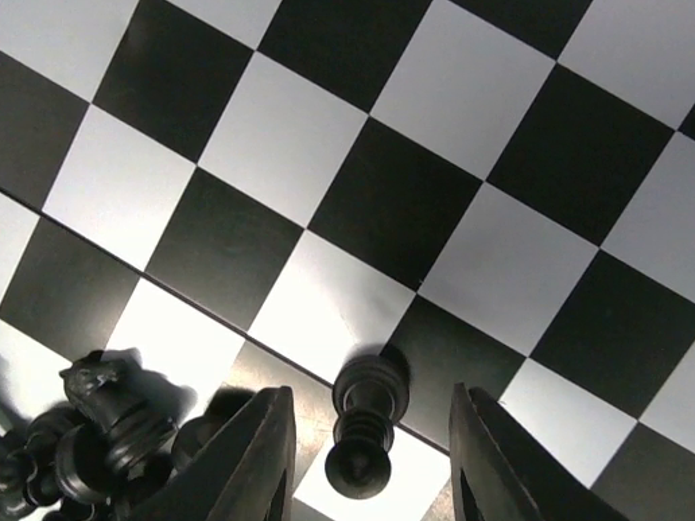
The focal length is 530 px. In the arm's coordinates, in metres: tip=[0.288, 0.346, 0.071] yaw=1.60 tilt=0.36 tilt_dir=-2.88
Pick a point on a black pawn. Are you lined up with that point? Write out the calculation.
Black pawn: pixel (372, 387)
Going straight down, the gripper lands at: (382, 359)
Offset right in the picture ~ -0.002 m
Offset up in the picture ~ -0.005 m
Picture right, in the arm's axes = (cos(yaw), sin(yaw)) = (cos(1.60), sin(1.60)) = (-0.029, 1.000)
Picture up, in the arm's axes = (-sin(yaw), cos(yaw)) = (-1.000, -0.029)
Move = offset right * picture right + offset up * picture up = -0.002 * (-0.029, 1.000) + (-0.005) * (-1.000, -0.029) = (0.005, -0.002) m
Goal = tip + move = (0.288, 0.346) + (0.005, -0.002) = (0.293, 0.344) m
Distance to move = sqrt(0.005**2 + (-0.002)**2) = 0.005 m
Lined up (within 0.02 m)? 0.005 < 0.02, so yes
